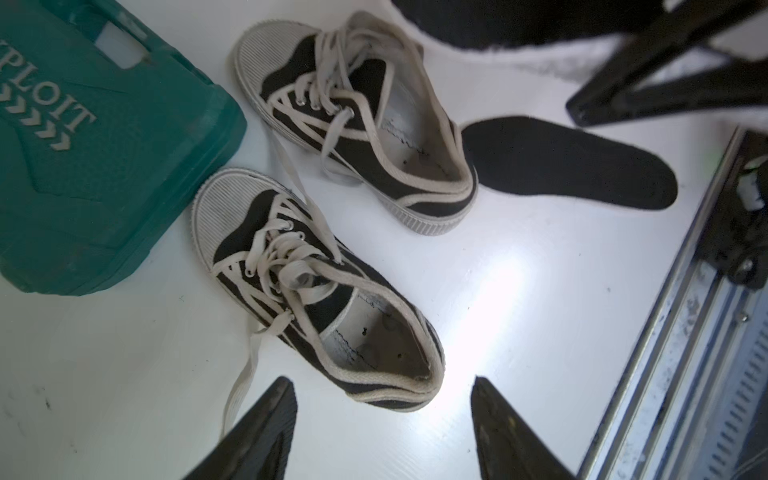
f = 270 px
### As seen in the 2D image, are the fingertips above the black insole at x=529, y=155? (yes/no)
No

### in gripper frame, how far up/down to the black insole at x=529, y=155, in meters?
Up: 0.036 meters

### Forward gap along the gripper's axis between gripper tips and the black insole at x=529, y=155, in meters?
About 0.217 meters

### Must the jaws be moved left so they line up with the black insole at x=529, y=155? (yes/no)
No

